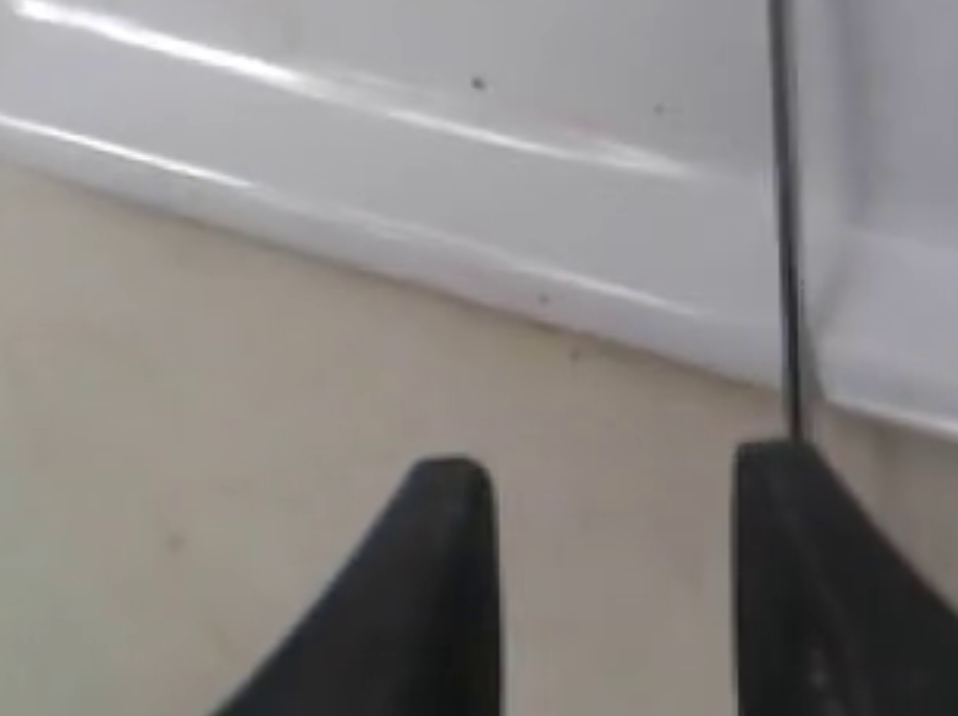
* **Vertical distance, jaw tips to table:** 48 millimetres
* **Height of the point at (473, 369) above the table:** 0 millimetres
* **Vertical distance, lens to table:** 148 millimetres
